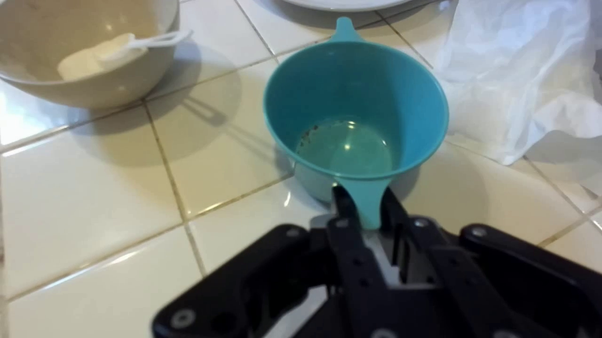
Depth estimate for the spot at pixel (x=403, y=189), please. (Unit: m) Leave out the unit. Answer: 0.225
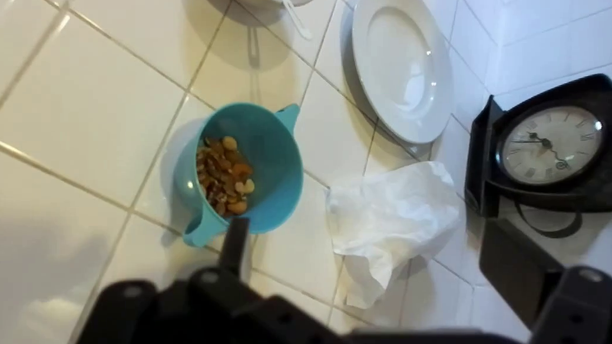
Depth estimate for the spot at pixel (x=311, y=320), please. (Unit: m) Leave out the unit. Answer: 0.090
